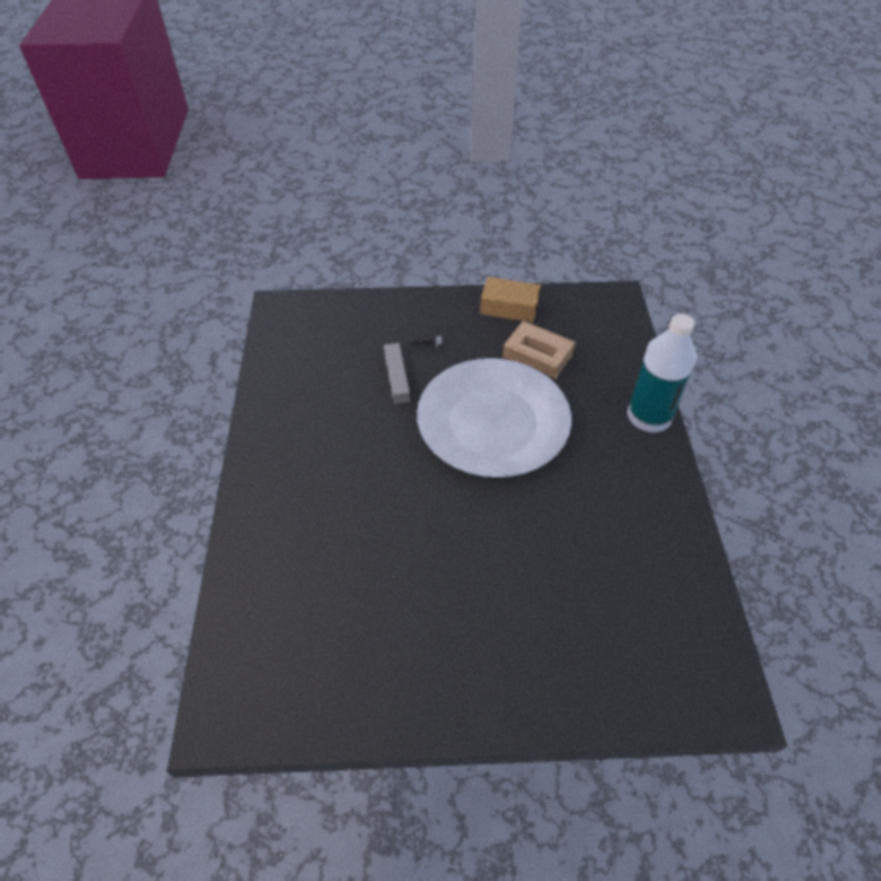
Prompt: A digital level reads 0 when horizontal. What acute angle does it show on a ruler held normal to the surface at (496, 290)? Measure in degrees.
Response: 90

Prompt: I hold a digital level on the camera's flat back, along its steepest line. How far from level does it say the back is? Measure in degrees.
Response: 38

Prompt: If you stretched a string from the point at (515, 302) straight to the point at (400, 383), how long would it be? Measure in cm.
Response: 26

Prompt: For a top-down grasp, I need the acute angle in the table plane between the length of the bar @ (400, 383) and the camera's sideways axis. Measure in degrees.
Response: 80

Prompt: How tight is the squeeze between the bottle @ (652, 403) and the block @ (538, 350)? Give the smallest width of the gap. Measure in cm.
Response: 13

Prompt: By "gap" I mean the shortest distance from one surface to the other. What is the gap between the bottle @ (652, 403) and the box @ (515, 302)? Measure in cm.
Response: 23

